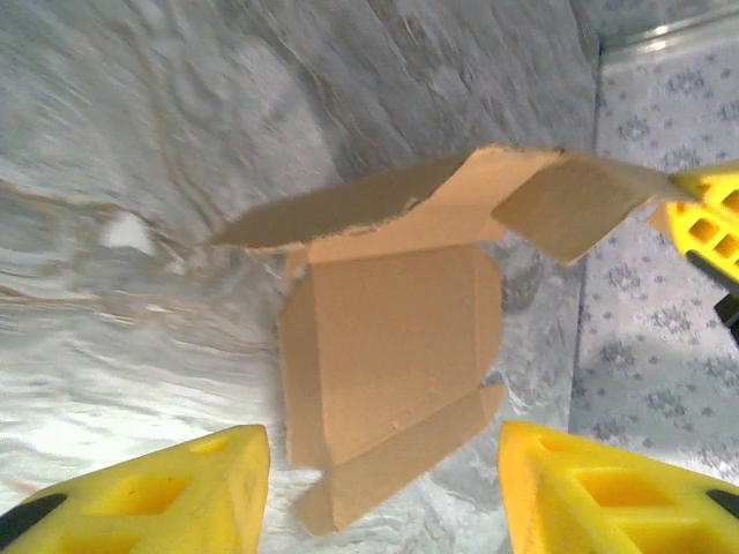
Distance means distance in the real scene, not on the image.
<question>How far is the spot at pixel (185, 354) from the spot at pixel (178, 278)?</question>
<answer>~3.9 centimeters</answer>
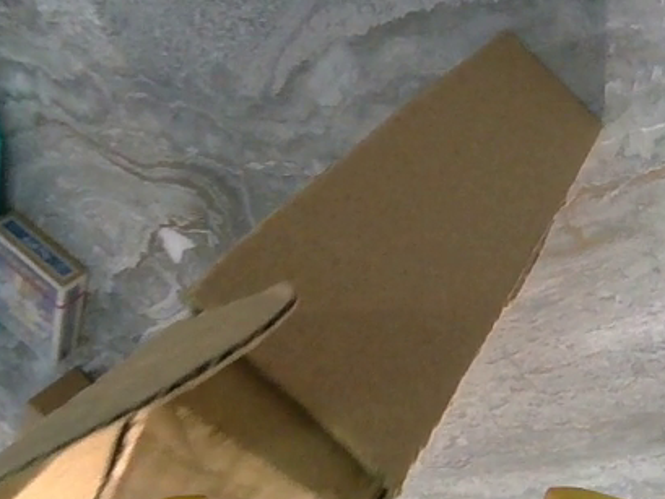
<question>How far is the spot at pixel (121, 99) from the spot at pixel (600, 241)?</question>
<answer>~20.7 centimeters</answer>
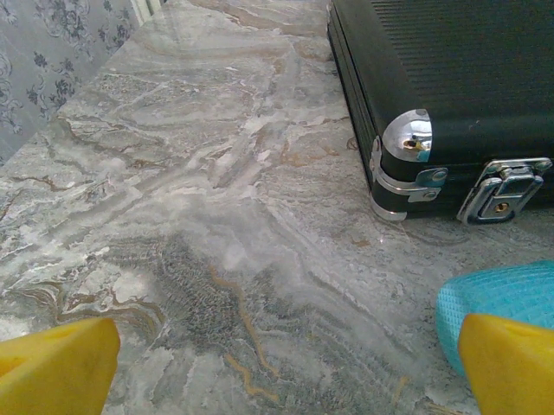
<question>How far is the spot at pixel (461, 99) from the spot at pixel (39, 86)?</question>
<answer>~33.8 centimeters</answer>
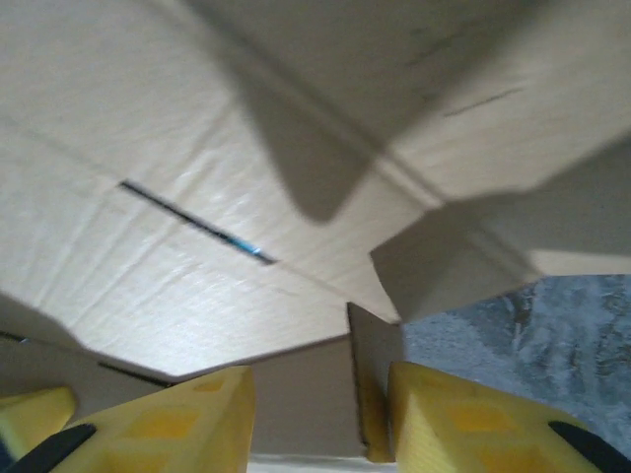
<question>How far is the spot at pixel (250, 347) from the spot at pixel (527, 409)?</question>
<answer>~11.0 centimeters</answer>
